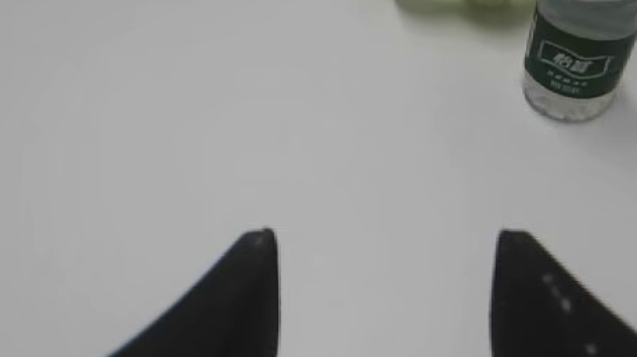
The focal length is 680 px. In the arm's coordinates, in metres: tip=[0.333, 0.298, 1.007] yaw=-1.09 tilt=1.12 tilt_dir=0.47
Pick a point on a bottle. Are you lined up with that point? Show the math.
Bottle: at (590, 18)
Where the gripper would land, going straight down: below the image
Error right in the image ≈ 0.128 m
Error up in the image ≈ 0.248 m
Image right, in the arm's axes = (cos(yaw), sin(yaw)) = (cos(-1.09), sin(-1.09)) = (0.462, -0.887)
Image up, in the arm's axes = (-sin(yaw), cos(yaw)) = (0.887, 0.462)
Move = error right * image right + error up * image up = 0.128 * (0.462, -0.887) + 0.248 * (0.887, 0.462) = (0.279, 0.001) m
Goal = tip + move = (0.333, 0.298) + (0.279, 0.001) = (0.612, 0.299) m
Length of the move = sqrt(0.279^2 + 0.001^2) = 0.279 m
Lined up (within 0.02 m)? 0.279 >= 0.02, so no
